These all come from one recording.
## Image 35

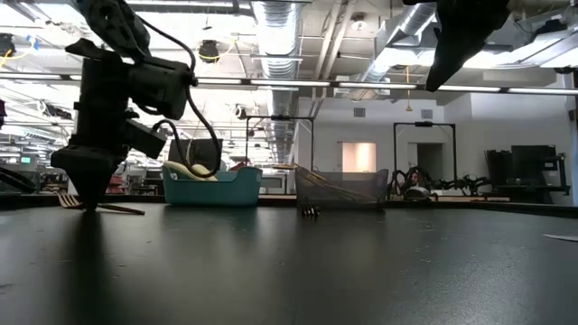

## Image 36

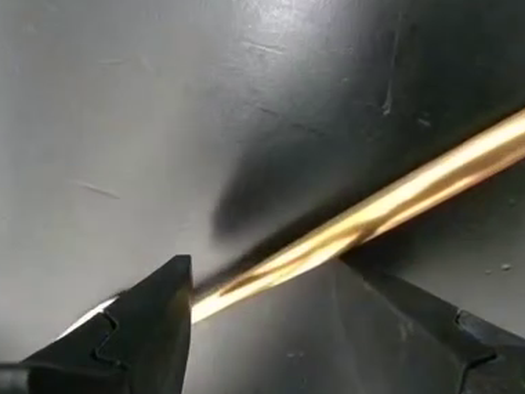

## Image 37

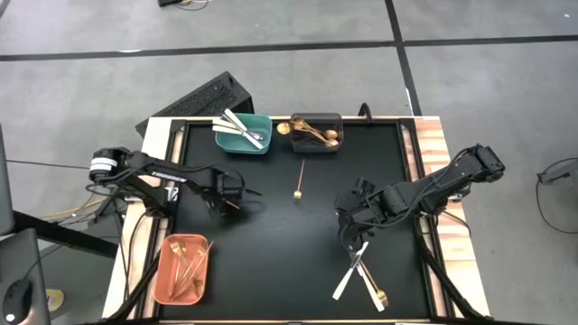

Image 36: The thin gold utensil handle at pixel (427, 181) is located 4.3 centimeters from the end effector's fingertips.
